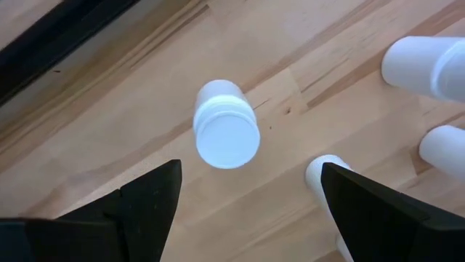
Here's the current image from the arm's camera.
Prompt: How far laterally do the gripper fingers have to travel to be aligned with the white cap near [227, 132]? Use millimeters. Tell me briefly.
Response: 14 mm left, more or less.

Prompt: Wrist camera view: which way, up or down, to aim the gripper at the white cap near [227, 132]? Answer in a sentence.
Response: Shift up.

